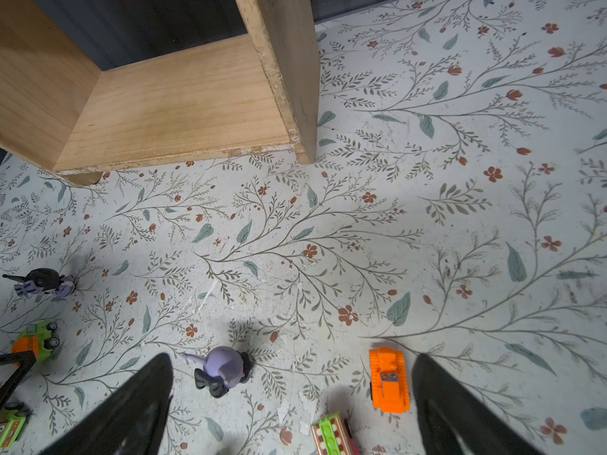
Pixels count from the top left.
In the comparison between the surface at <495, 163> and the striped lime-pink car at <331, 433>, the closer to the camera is the striped lime-pink car at <331, 433>.
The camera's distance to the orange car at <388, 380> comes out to 21 cm.
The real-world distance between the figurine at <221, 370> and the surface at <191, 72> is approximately 37 cm.
